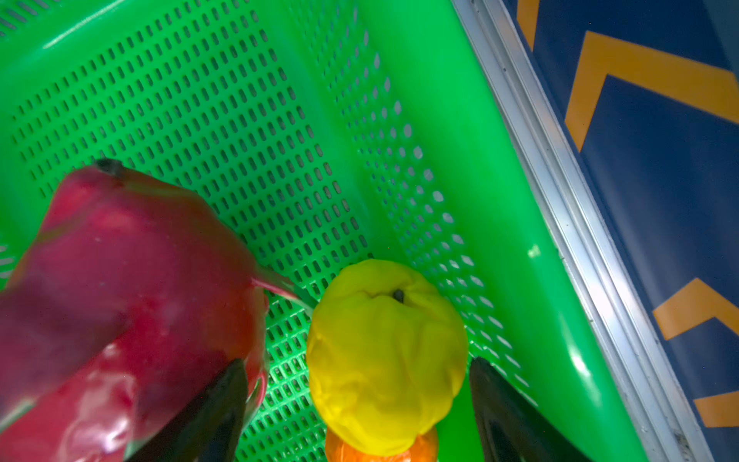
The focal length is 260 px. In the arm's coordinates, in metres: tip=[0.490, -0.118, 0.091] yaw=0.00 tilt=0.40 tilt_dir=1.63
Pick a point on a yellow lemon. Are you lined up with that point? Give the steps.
Yellow lemon: pixel (384, 351)
Spot straight below the gripper: (359, 372)
Offset right in the image ≈ 0.009 m
Offset up in the image ≈ 0.010 m
Image right, in the arm's axes = (cos(yaw), sin(yaw)) = (cos(0.00), sin(0.00)) = (1.000, 0.000)
Image up, in the arm's axes = (-sin(yaw), cos(yaw)) = (0.000, 1.000)
Move = offset right × image right + offset up × image up = 0.009 × (1.000, 0.000) + 0.010 × (0.000, 1.000) = (0.009, 0.010) m
New position = tip + move = (0.490, -0.118) + (0.009, 0.010) = (0.499, -0.108) m
Distance to move = √(0.009² + 0.010²) = 0.013 m
Lined up (within 0.02 m)? 0.013 < 0.02, so yes
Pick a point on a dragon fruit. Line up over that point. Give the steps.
Dragon fruit: pixel (119, 280)
Spot straight below the gripper: (359, 372)
Offset right in the image ≈ -0.067 m
Offset up in the image ≈ 0.037 m
Image right, in the arm's axes = (cos(yaw), sin(yaw)) = (cos(0.00), sin(0.00)) = (1.000, 0.000)
Image up, in the arm's axes = (-sin(yaw), cos(yaw)) = (0.000, 1.000)
Move = offset right × image right + offset up × image up = -0.067 × (1.000, 0.000) + 0.037 × (0.000, 1.000) = (-0.067, 0.037) m
New position = tip + move = (0.490, -0.118) + (-0.067, 0.037) = (0.423, -0.081) m
Distance to move = √((-0.067)² + 0.037²) = 0.077 m
Lined up already (within 0.02 m)? 0.077 ≥ 0.02, so no
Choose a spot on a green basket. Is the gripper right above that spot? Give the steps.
Green basket: pixel (280, 119)
Spot straight below the gripper: (359, 372)
Offset right in the image ≈ -0.050 m
Offset up in the image ≈ 0.106 m
Image right, in the arm's axes = (cos(yaw), sin(yaw)) = (cos(0.00), sin(0.00)) = (1.000, 0.000)
Image up, in the arm's axes = (-sin(yaw), cos(yaw)) = (0.000, 1.000)
Move = offset right × image right + offset up × image up = -0.050 × (1.000, 0.000) + 0.106 × (0.000, 1.000) = (-0.050, 0.106) m
New position = tip + move = (0.490, -0.118) + (-0.050, 0.106) = (0.440, -0.012) m
Distance to move = √((-0.050)² + 0.106²) = 0.117 m
Lined up (within 0.02 m)? 0.117 ≥ 0.02, so no
